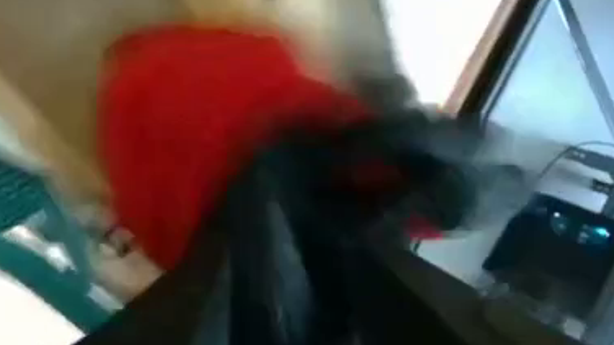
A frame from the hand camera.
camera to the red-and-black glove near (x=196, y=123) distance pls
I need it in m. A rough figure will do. 0.12 m
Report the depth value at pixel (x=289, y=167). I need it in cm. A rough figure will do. 11 cm
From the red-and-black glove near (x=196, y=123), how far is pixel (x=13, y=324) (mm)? 223 mm
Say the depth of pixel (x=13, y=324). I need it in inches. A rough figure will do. 11 in
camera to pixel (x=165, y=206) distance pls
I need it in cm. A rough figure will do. 12 cm
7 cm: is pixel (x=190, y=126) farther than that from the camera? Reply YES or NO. YES
